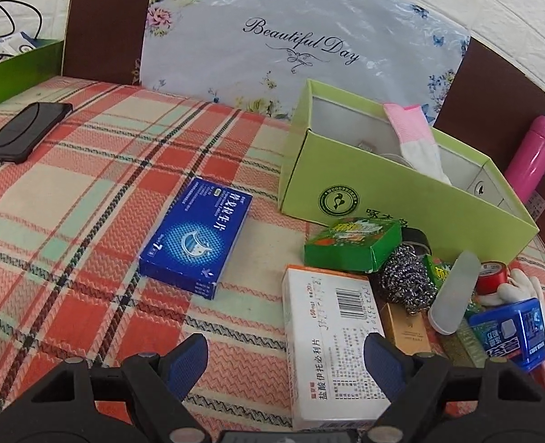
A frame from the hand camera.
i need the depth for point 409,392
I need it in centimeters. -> 7.5
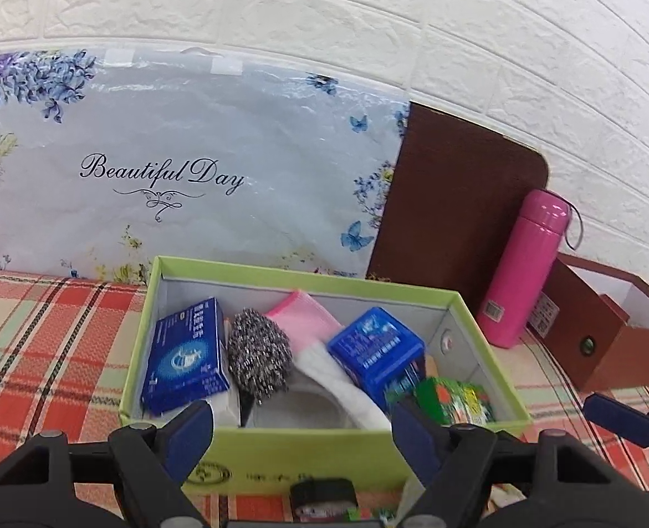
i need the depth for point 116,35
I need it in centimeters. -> 33.1
